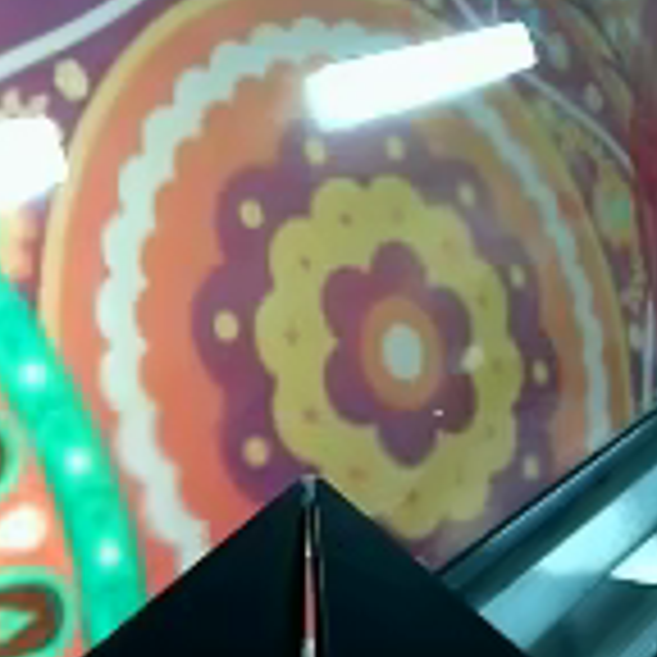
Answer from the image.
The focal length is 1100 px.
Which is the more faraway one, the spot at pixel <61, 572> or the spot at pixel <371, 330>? spot at pixel <371, 330>
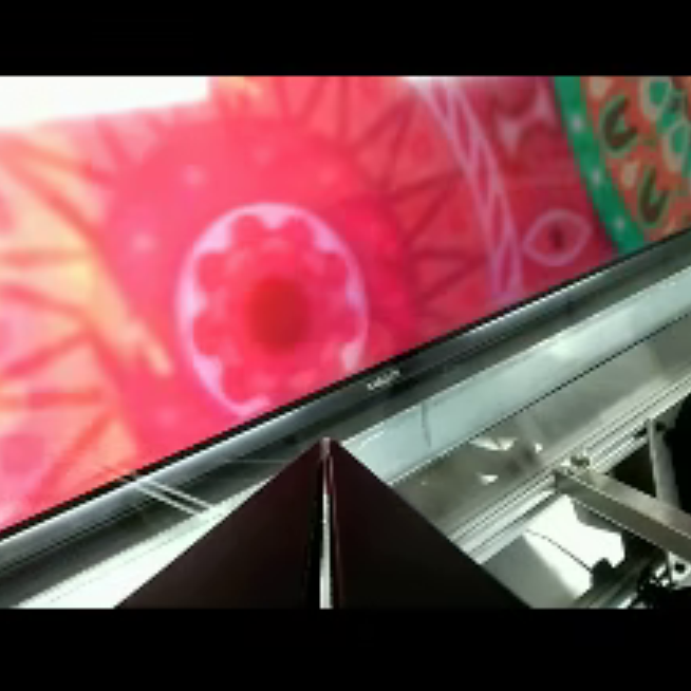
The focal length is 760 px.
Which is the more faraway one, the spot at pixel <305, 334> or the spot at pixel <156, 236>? spot at pixel <305, 334>
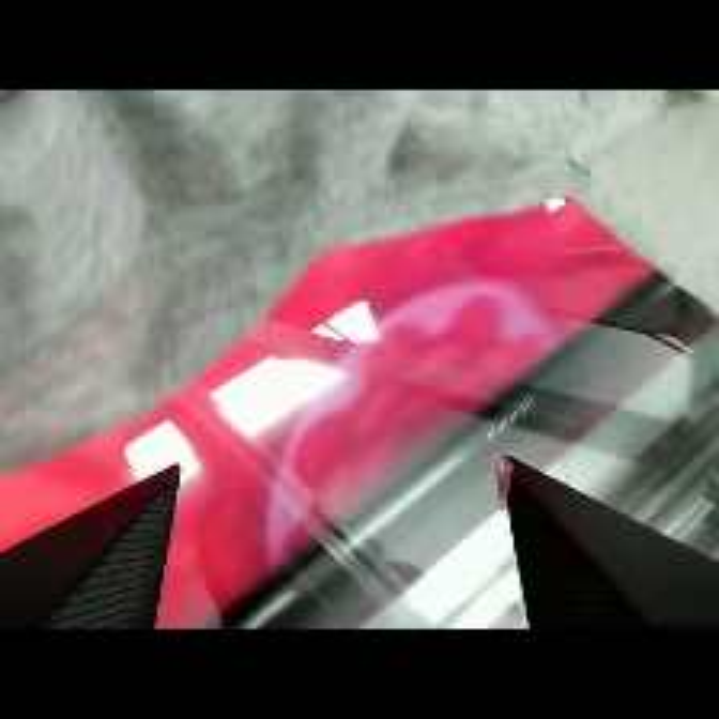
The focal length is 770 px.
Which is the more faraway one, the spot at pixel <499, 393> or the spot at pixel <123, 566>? spot at pixel <499, 393>
